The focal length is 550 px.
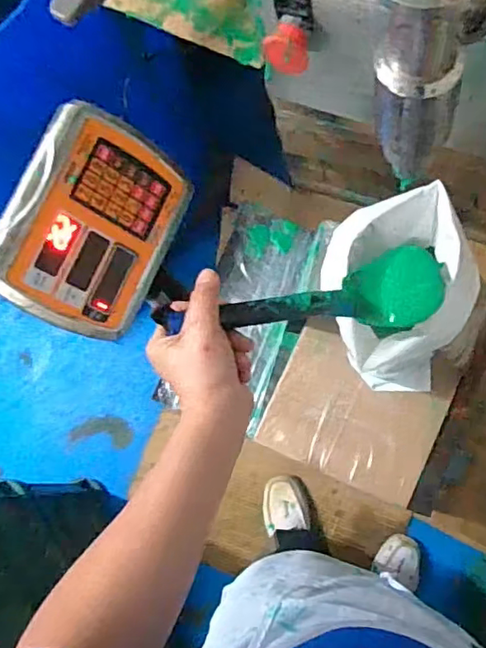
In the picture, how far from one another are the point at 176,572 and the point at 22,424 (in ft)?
3.71

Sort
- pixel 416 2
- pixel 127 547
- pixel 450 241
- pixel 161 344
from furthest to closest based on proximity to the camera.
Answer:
pixel 450 241 > pixel 161 344 > pixel 127 547 > pixel 416 2

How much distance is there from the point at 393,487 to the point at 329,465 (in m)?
0.09

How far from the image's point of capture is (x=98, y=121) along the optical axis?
27.38 inches

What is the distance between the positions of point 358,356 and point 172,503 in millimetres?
242

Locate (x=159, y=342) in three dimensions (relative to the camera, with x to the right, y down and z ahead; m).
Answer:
(-0.060, 0.018, 0.445)

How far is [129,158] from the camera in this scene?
28.19 inches

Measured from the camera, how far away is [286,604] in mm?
508

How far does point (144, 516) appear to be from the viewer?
0.38m

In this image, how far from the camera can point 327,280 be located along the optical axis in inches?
22.90

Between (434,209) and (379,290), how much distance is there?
11.9 cm

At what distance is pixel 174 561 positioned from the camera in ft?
1.23

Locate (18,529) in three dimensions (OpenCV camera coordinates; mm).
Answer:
(-341, 328, 906)

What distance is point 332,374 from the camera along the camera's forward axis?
738 mm

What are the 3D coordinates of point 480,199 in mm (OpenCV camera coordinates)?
(429, -219, 966)

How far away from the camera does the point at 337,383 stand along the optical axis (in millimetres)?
735

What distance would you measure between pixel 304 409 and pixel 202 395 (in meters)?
0.34

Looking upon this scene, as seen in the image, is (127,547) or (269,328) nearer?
(127,547)

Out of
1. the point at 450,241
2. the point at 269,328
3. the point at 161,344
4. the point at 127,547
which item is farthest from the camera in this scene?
the point at 269,328

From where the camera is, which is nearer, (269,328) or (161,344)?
(161,344)

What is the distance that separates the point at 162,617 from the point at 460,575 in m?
0.92

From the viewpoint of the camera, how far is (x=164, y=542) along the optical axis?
0.37m
